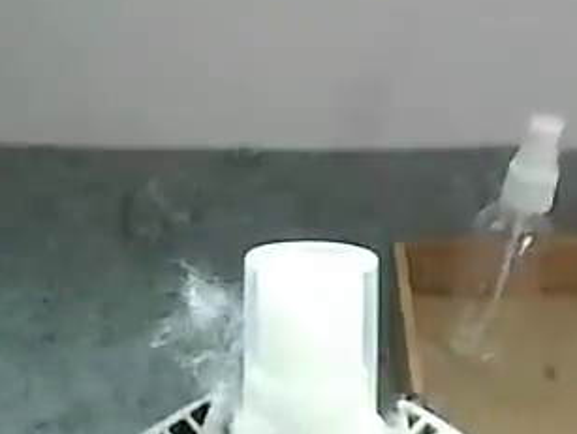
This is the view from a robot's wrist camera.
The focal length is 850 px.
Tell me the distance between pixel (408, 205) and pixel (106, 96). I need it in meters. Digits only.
0.206
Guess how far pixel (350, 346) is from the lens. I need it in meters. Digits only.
0.120
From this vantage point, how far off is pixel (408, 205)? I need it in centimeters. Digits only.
54.6
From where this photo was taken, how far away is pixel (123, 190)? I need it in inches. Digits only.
21.8
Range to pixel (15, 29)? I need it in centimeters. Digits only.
51.6
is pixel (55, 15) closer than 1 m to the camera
Yes.
